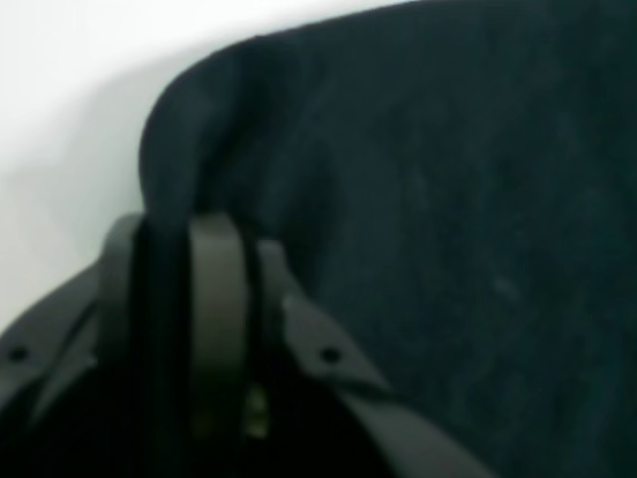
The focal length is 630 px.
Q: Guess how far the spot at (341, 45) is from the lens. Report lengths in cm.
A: 15 centimeters
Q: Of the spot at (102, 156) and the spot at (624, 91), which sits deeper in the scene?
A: the spot at (624, 91)
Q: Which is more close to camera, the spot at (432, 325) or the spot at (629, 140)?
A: the spot at (432, 325)
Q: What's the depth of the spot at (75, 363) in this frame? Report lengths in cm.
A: 8 centimeters
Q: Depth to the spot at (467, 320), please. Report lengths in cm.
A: 15 centimeters
